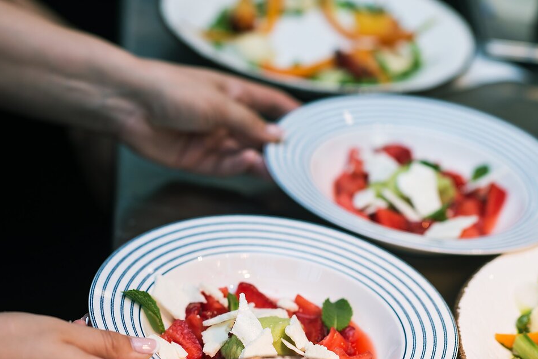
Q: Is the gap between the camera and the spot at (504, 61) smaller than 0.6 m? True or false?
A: False.
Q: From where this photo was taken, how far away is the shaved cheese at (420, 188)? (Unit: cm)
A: 94.5 cm.
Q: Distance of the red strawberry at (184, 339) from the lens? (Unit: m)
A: 0.750 m.
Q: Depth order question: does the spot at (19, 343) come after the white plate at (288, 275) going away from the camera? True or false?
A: False.
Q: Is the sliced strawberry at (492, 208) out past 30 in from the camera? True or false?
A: True.
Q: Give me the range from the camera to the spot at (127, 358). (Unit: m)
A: 0.695 m.
